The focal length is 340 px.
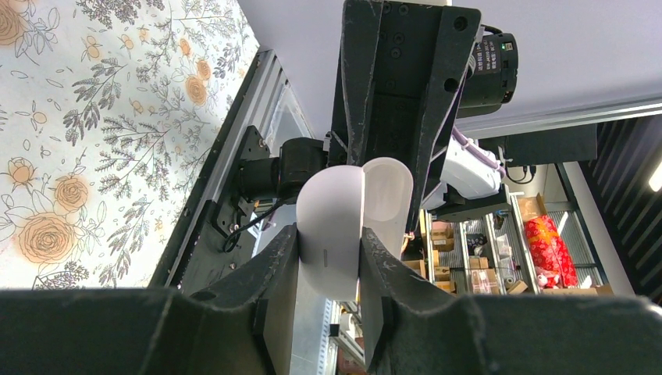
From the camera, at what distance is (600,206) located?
12.547ft

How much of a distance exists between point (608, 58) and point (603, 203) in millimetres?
4073

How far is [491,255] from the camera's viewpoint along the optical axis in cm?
373.2

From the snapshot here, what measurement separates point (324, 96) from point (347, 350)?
66.0 cm

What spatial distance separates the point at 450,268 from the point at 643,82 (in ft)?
11.502

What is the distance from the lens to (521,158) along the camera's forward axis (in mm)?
900

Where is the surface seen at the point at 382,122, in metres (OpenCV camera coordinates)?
(0.031, -0.043, 0.210)

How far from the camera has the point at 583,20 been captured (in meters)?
0.586

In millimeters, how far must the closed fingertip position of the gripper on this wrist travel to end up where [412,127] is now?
97

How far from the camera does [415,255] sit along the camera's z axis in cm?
414.4

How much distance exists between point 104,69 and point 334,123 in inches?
10.48

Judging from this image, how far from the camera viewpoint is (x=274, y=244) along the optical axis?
0.117 m

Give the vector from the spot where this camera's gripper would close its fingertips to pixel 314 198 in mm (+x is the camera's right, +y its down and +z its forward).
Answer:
(-5, -16, -24)

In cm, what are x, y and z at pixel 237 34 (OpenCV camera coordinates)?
(-16.2, -26.7, 57.0)

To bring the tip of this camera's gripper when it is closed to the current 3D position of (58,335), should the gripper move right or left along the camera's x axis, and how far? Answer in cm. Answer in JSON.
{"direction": "left", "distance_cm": 2.3}

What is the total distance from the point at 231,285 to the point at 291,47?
0.687 m

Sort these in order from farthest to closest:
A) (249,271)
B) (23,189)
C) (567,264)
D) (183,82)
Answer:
1. (567,264)
2. (183,82)
3. (23,189)
4. (249,271)

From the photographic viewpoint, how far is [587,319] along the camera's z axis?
0.032 metres

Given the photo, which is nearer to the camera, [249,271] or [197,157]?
[249,271]

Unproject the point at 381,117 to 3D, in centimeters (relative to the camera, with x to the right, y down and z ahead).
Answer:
(3.0, -4.6, 20.9)

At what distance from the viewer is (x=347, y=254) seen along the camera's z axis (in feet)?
0.424

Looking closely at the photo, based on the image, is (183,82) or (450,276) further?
(450,276)

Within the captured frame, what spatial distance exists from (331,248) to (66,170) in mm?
278

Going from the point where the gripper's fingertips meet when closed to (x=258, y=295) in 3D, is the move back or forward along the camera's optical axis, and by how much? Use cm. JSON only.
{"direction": "back", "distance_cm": 7.7}

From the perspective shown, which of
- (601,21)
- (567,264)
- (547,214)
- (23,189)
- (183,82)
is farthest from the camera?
(547,214)

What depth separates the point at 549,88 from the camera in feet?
2.312
